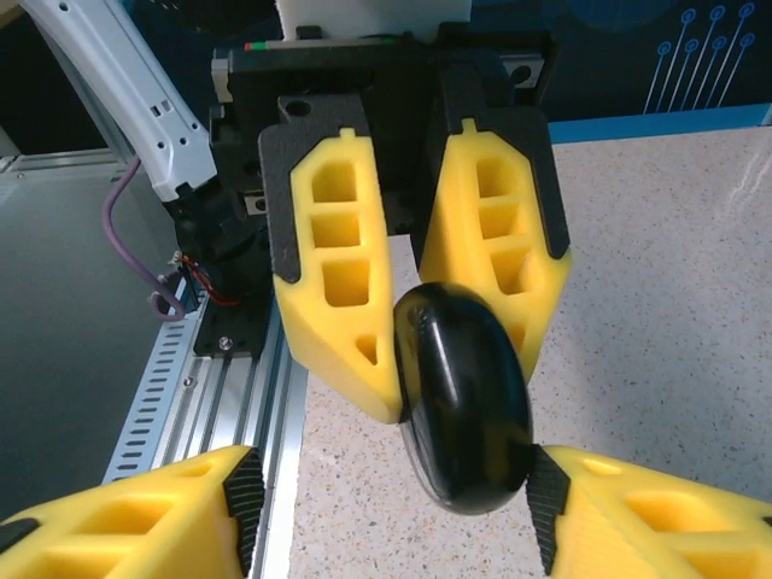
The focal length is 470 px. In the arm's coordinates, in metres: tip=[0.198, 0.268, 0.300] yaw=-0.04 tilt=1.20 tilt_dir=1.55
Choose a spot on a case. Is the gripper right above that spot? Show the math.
Case: pixel (465, 410)
Where the gripper would land: below the picture
Gap right in the picture ≈ 0.014 m
Gap up in the picture ≈ 0.004 m
Picture right, in the arm's axes = (cos(yaw), sin(yaw)) = (cos(-0.04), sin(-0.04)) = (0.999, -0.040)
Picture up, in the arm's axes = (-sin(yaw), cos(yaw)) = (0.040, 0.999)
Move = gap right × picture right + gap up × picture up = 0.014 × (0.999, -0.040) + 0.004 × (0.040, 0.999) = (0.014, 0.003) m
Target = tip + move = (0.198, 0.268) + (0.014, 0.003) = (0.212, 0.271) m
Length of the move = √(0.014² + 0.003²) = 0.014 m
Lined up (within 0.02 m)? 0.014 < 0.02, so yes
